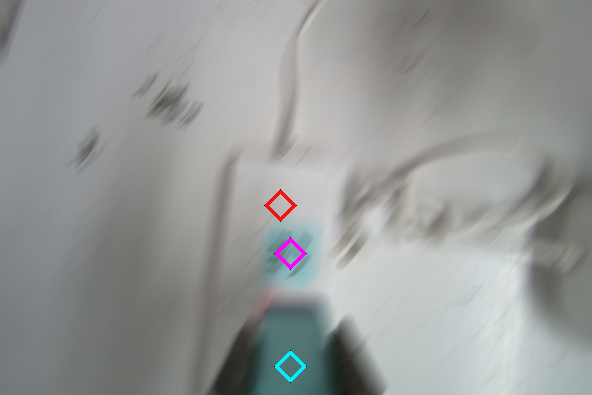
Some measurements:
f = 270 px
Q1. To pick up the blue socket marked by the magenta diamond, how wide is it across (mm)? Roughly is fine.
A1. about 34mm

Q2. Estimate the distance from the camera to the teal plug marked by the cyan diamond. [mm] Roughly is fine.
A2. about 78mm

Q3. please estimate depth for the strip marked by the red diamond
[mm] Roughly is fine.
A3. about 182mm

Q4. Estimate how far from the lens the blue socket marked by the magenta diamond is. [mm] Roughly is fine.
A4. about 176mm

